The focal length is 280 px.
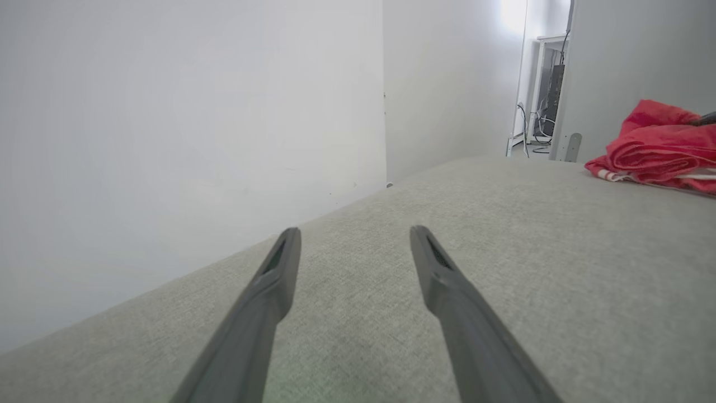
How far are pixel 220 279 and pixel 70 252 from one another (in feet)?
0.603

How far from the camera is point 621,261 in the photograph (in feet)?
0.571

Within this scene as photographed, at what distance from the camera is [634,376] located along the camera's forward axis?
4.24 inches

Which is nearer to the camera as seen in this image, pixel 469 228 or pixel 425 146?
pixel 469 228

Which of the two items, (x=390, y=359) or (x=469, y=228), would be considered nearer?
(x=390, y=359)

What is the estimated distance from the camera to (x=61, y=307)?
264mm

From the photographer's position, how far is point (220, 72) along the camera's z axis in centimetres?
35.3

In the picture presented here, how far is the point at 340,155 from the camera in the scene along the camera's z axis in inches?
20.71

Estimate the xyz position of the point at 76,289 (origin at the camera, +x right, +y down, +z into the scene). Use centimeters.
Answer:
(-28.9, 10.2, 27.1)

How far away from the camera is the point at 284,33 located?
40.4 cm

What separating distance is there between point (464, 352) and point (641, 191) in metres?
0.342

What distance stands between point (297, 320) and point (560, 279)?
0.525ft

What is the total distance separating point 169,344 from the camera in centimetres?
15.3

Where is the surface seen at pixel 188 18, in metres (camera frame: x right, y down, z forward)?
(-0.197, -0.202, 0.315)

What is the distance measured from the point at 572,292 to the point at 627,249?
7.3 centimetres

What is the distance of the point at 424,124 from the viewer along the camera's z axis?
2.362 feet

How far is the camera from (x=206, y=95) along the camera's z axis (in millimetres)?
347

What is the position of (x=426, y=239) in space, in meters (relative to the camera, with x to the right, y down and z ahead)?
(0.023, 0.016, 0.093)

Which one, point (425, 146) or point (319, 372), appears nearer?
point (319, 372)

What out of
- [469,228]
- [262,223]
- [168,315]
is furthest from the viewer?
[262,223]

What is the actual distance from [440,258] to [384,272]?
0.108 m

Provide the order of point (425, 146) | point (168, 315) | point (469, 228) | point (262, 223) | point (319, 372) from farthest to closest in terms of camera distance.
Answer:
point (425, 146), point (262, 223), point (469, 228), point (168, 315), point (319, 372)

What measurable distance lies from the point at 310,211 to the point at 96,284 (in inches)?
11.71
